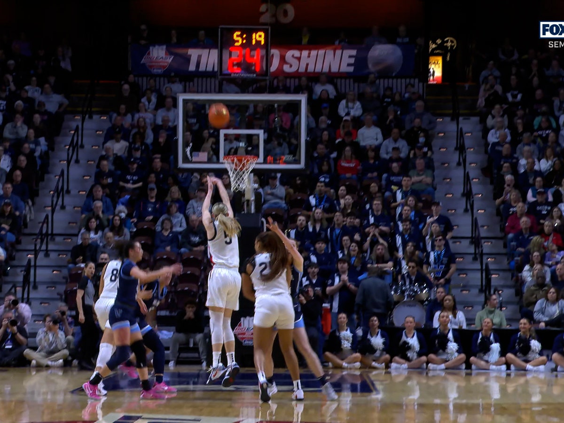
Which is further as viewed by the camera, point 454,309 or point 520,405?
point 454,309

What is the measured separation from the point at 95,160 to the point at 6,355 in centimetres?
714

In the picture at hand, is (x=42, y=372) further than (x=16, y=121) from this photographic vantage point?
No

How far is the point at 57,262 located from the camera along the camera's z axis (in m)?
18.7

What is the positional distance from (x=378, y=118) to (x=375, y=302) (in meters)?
6.79

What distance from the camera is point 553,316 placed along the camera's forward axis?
16.1 m

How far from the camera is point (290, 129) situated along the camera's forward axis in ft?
51.5

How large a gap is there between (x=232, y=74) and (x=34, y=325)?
237 inches

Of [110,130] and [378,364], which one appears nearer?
[378,364]

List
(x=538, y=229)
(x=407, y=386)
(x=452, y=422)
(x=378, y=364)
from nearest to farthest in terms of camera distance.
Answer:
(x=452, y=422), (x=407, y=386), (x=378, y=364), (x=538, y=229)

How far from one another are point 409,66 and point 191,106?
8906 mm

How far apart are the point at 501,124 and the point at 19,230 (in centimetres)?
1114

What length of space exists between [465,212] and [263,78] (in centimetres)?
662

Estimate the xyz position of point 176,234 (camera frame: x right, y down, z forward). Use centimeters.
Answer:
(-209, 45, 1770)

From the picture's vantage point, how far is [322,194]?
18.6 meters

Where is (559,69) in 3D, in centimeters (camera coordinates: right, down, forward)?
(720, -369, 2358)

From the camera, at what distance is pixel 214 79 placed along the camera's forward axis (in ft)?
78.0

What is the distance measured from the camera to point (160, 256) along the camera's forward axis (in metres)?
16.9

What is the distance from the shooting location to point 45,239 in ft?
63.8

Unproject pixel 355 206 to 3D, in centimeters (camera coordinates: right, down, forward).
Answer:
(150, -11, 1843)

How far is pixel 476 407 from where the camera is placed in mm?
10505

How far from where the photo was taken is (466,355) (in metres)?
15.6

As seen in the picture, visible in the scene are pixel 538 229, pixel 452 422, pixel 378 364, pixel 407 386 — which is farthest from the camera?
pixel 538 229
